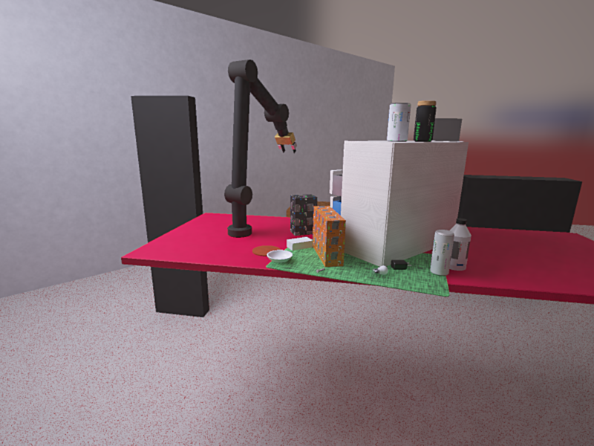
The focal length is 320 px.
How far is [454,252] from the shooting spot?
1018mm

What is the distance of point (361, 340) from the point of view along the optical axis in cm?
217.7

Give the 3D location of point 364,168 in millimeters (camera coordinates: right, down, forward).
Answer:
(216, -175, 1039)

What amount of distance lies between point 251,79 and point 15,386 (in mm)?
2031

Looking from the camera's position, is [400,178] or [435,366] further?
[435,366]

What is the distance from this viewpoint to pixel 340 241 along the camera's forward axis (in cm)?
102.3

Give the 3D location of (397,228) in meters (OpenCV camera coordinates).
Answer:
(0.325, 0.018, 1.046)

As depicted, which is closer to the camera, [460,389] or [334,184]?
[334,184]

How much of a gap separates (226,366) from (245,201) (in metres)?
1.14

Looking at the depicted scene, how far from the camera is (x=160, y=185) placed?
7.213 ft

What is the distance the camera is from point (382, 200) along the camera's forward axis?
1003mm

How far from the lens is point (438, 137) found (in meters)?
2.55

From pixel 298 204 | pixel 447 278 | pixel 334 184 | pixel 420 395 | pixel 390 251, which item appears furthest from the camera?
pixel 420 395

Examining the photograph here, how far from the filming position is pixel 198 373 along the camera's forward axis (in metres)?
1.86

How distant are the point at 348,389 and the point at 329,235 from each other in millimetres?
1157

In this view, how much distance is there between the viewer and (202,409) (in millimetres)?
1618

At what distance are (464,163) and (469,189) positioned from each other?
1598 millimetres
